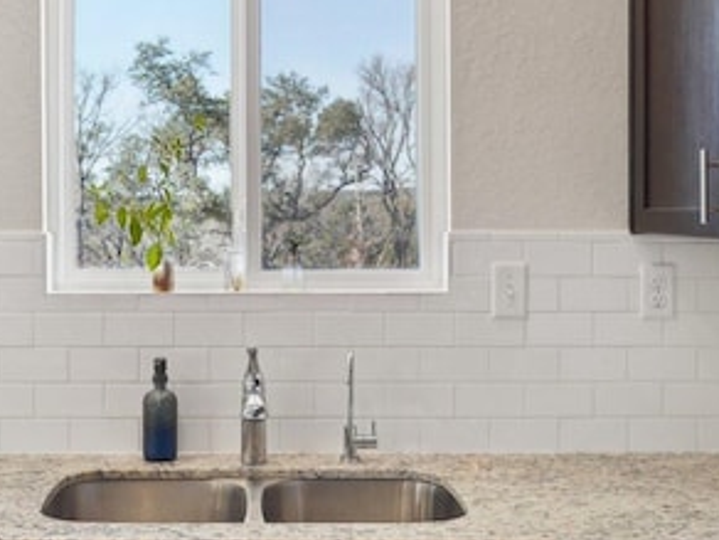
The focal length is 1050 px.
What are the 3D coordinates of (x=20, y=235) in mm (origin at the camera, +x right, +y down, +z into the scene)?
(-754, -76, 2285)

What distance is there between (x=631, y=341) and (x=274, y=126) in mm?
940

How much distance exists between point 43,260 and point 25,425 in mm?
368

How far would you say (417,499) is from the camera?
2226 millimetres

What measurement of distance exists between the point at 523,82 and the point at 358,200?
46 centimetres

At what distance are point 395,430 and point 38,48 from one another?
3.82ft

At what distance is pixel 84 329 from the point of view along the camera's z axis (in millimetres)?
2304

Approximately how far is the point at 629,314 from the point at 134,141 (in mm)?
1192

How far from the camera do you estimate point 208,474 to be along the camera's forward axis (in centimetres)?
221

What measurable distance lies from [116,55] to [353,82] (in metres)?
0.56

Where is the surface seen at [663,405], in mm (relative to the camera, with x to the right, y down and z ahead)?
(669, 297, 2436)

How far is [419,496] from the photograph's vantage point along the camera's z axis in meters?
2.22

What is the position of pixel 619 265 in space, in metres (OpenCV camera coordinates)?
(0.57, -0.01, 2.41)

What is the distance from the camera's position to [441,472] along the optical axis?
87.6 inches

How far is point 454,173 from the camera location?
239 centimetres

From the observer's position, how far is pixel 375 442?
232 centimetres

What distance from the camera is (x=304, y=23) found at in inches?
96.5

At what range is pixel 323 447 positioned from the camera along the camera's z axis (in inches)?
93.3
